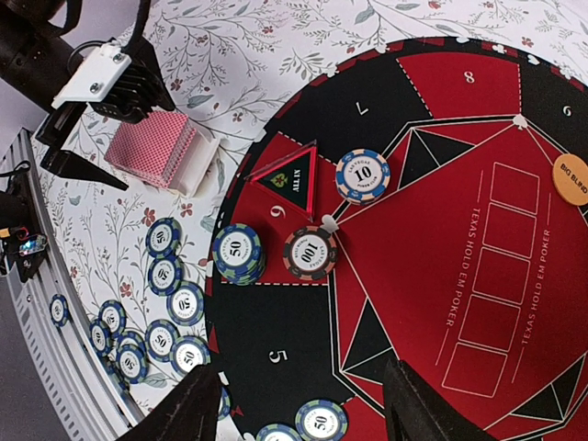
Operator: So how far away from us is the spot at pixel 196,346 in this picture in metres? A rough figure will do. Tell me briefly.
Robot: Looks like 0.24 meters.
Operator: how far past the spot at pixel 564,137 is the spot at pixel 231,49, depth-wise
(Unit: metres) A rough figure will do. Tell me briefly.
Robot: Just about 0.12 meters.
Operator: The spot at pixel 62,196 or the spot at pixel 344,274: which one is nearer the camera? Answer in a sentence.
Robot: The spot at pixel 344,274 is nearer the lens.
